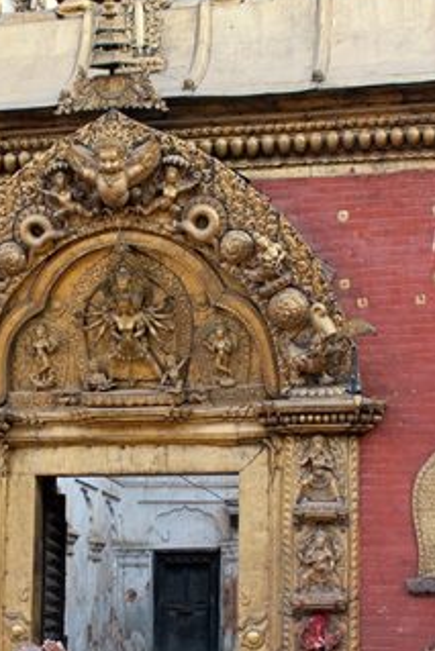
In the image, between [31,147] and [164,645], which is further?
[164,645]

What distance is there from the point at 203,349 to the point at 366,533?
164cm

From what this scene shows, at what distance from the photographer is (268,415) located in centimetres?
886

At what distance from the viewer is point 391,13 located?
991 cm

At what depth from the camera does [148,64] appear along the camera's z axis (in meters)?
9.45

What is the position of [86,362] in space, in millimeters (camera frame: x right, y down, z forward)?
(-890, 250, 9370)

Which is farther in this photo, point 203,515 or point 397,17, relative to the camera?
point 203,515

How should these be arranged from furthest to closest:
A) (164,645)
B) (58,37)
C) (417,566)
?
(164,645)
(58,37)
(417,566)

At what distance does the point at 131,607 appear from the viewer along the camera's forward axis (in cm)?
2202

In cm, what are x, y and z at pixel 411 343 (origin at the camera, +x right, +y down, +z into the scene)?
(123, 12, 890)

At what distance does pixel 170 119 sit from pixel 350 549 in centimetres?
308

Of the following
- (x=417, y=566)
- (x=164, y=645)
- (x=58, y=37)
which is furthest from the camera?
(x=164, y=645)

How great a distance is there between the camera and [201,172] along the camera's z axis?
9.07 m

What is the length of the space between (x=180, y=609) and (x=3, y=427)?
13836 mm

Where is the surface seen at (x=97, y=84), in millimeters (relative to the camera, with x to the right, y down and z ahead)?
(-801, -1585, 9260)

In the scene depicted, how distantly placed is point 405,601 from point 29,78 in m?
4.53

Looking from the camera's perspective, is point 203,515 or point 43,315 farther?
point 203,515

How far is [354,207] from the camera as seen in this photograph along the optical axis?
916 centimetres

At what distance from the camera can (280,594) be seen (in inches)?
345

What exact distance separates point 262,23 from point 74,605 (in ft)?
35.9

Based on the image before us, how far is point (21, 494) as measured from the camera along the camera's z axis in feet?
30.5

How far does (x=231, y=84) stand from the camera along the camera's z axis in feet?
31.4

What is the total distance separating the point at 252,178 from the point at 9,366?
2082mm
